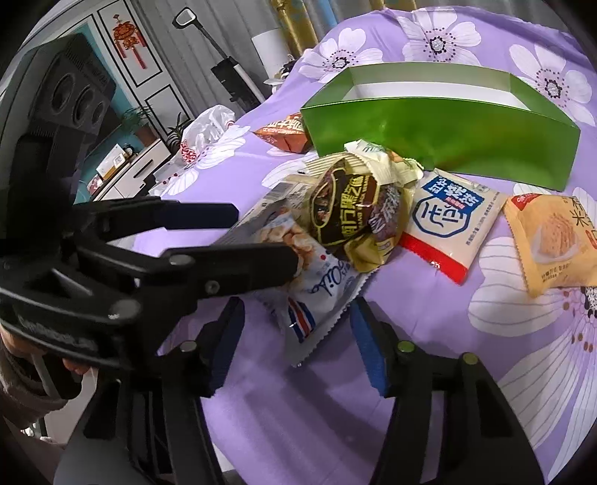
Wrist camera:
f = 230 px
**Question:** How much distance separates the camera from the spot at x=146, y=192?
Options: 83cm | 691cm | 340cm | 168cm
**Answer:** 168cm

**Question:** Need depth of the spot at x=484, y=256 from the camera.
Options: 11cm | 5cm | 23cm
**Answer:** 11cm

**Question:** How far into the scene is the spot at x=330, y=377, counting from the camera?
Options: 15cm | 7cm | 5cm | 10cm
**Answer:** 10cm

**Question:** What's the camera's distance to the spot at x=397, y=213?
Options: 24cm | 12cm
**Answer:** 12cm

